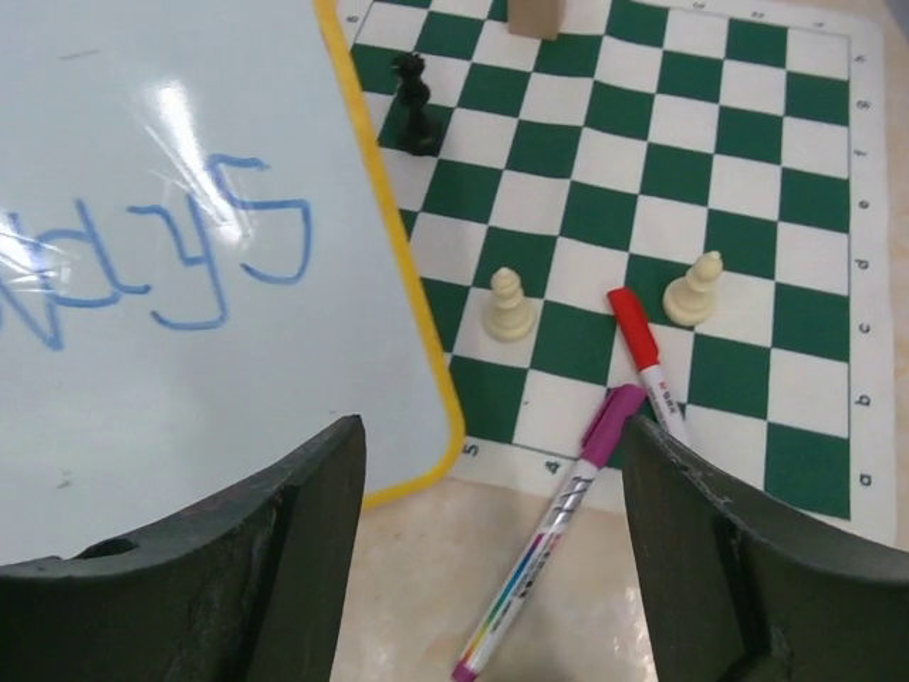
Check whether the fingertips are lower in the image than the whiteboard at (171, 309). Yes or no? Yes.
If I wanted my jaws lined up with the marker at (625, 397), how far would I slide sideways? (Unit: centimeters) The arm's lateral step to align the jaws with the marker at (625, 397) is 5 cm to the right.
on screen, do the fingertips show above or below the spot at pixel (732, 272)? In the photo, the fingertips are below the spot at pixel (732, 272).
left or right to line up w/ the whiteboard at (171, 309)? To reach the whiteboard at (171, 309), the hand has to go left.
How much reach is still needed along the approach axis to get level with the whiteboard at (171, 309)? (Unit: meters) Moving straight along its axis, the tool tip reaches the level of the whiteboard at (171, 309) after 0.06 m.
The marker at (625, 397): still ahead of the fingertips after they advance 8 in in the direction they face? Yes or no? No.
